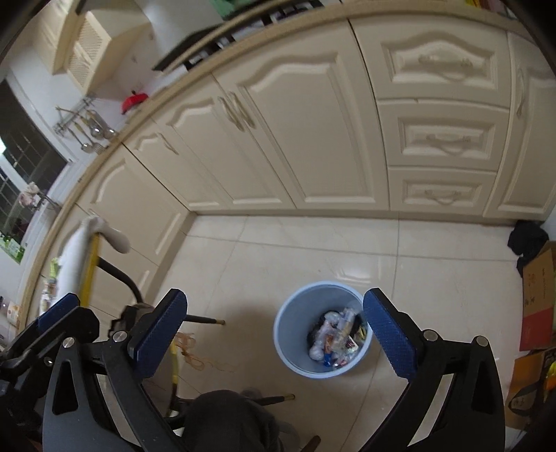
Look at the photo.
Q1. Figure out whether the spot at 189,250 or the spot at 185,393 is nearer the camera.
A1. The spot at 185,393

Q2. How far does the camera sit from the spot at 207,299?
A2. 94.4 centimeters

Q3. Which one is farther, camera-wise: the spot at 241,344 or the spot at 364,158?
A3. The spot at 241,344

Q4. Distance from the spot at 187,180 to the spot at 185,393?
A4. 102.5 centimeters

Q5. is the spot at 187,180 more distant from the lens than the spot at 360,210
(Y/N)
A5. Y

